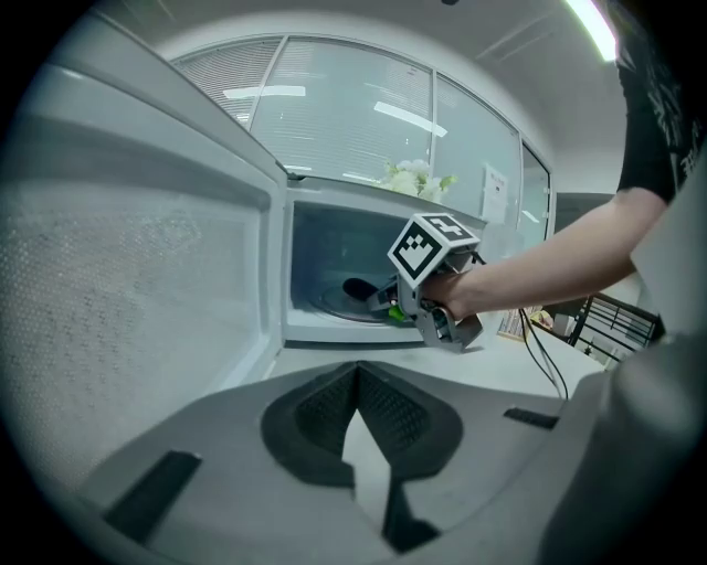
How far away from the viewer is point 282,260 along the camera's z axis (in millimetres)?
204

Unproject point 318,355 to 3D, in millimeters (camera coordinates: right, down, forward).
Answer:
(-57, 117, 247)

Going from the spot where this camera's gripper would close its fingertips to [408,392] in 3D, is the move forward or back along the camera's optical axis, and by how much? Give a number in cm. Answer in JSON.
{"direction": "back", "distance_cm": 4.2}

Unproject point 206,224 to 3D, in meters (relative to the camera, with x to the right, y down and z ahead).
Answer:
(-0.094, -0.036, 0.082)

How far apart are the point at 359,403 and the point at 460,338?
6.02 inches

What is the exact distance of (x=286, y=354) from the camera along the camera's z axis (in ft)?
0.78

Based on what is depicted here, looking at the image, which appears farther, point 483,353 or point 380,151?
point 380,151

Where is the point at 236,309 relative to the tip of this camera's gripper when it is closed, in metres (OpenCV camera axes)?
(-0.114, -0.028, 0.021)

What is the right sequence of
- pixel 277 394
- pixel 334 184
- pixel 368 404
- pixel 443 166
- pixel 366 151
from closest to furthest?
1. pixel 277 394
2. pixel 368 404
3. pixel 334 184
4. pixel 366 151
5. pixel 443 166

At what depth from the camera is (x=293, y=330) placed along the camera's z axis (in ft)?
0.79

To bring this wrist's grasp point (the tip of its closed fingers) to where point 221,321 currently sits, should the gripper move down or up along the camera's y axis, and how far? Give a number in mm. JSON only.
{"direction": "up", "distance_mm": 22}

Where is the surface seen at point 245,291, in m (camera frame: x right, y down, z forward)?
(-0.105, 0.010, 0.144)

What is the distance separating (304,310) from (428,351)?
0.24 metres

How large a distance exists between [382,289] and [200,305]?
0.22 m

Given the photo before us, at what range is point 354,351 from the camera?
0.27 meters

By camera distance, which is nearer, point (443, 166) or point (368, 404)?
point (368, 404)

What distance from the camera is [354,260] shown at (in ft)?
1.68

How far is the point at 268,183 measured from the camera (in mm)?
133

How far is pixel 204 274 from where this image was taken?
8.8cm

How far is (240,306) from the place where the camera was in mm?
136

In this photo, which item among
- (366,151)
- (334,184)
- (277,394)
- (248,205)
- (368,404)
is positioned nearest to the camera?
(277,394)

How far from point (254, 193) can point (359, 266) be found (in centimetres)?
41.2

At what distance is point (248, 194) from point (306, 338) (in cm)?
20.9

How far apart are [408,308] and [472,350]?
23.5 centimetres

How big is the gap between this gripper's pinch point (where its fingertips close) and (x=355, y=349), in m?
0.18

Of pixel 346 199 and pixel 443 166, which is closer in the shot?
pixel 346 199

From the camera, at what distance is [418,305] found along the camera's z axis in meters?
0.19
